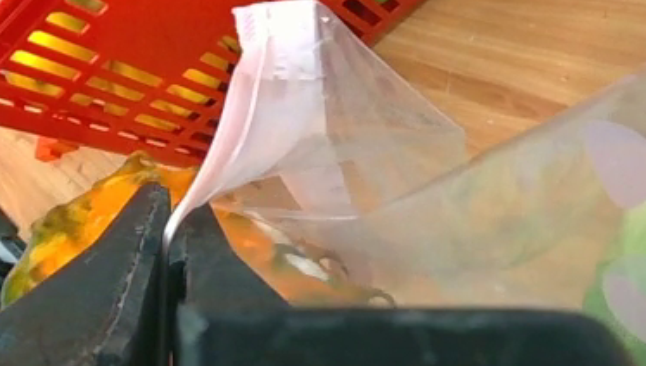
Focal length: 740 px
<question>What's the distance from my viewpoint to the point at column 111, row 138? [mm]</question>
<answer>451 mm from the camera.</answer>
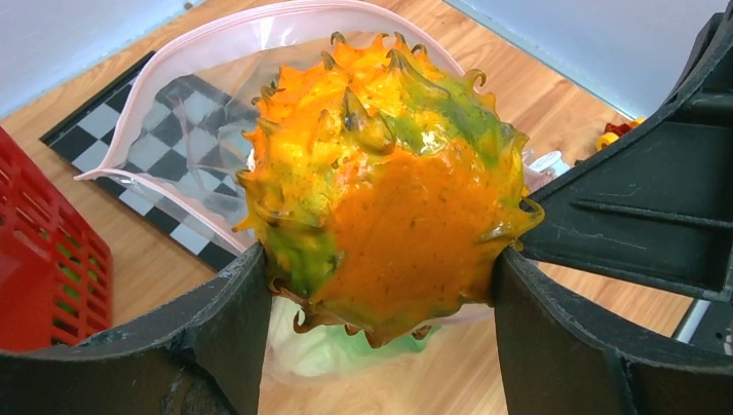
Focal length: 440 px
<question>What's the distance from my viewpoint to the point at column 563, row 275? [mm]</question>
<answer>443 mm from the camera.</answer>
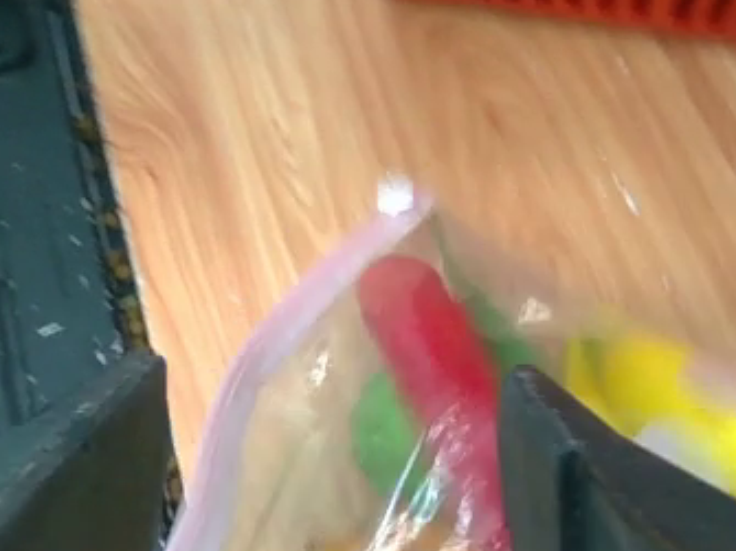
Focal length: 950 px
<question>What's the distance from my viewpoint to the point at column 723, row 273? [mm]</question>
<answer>386 mm from the camera.</answer>
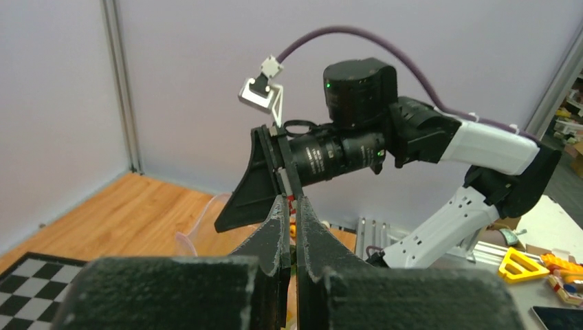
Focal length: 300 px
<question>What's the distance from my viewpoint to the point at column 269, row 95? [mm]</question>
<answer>326 mm from the camera.</answer>
